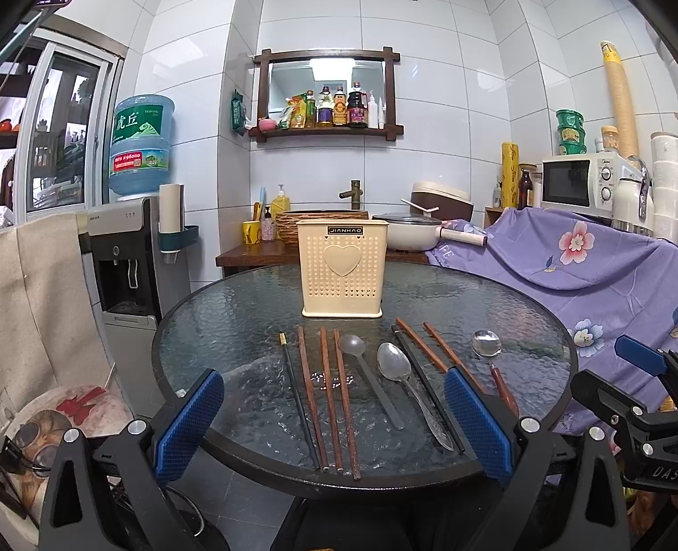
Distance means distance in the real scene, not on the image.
Prompt: Distance between the spot at pixel (x=308, y=104) and the spot at pixel (x=419, y=169) please
Answer in a sentence.
Response: The distance of the spot at pixel (x=308, y=104) from the spot at pixel (x=419, y=169) is about 658mm.

Prompt: Which one is farther, camera-wise: the spot at pixel (x=402, y=147) or the spot at pixel (x=188, y=208)? Answer in a sentence.
Response: From the camera's viewpoint, the farther of the spot at pixel (x=402, y=147) and the spot at pixel (x=188, y=208) is the spot at pixel (x=402, y=147).

Prompt: What's the distance from my viewpoint to the spot at pixel (x=419, y=169)? Answer in a sentence.
Response: The spot at pixel (x=419, y=169) is at a depth of 1325mm.

Prompt: How far off is the spot at pixel (x=340, y=75) from whoever took this picture? Answer in a sentence.
Response: The spot at pixel (x=340, y=75) has a depth from the camera of 1192mm.

Prompt: Along the viewing direction, how far away is the spot at pixel (x=308, y=104)? Answer in a sentence.
Response: Along the camera's viewing axis, the spot at pixel (x=308, y=104) is 1163mm out.

Prompt: what is distance of the spot at pixel (x=560, y=190) to the camera
Answer in a sentence.
Response: Seen from the camera, the spot at pixel (x=560, y=190) lies at a depth of 836mm.

Prompt: The spot at pixel (x=543, y=203) — depth? Answer in a sentence.
Response: Relative to the camera, the spot at pixel (x=543, y=203) sits at a depth of 961mm.

